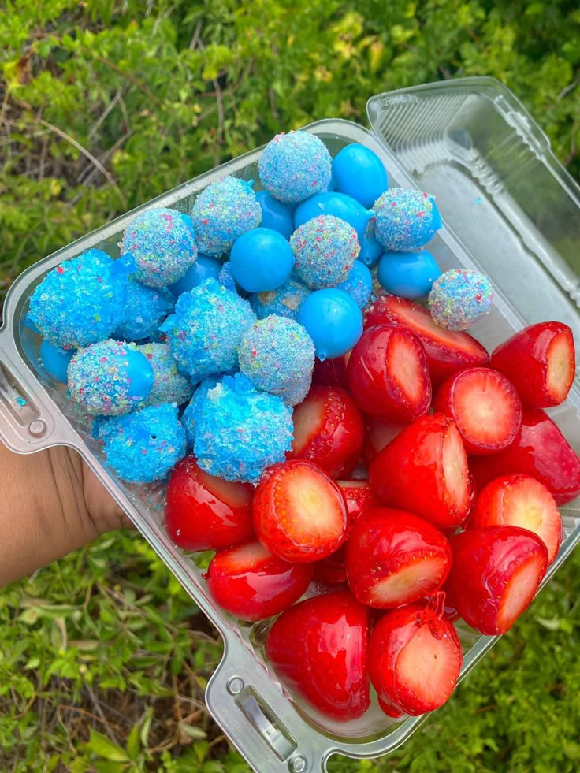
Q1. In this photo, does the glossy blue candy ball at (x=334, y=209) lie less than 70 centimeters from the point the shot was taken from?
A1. Yes

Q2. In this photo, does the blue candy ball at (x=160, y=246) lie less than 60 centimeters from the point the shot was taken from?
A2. Yes

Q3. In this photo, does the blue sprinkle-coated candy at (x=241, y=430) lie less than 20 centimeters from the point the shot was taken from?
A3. No

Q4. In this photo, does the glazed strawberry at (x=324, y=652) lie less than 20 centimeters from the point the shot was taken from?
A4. No

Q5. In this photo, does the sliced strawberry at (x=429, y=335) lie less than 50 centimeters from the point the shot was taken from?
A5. Yes

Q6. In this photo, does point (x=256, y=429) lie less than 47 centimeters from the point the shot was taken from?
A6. Yes

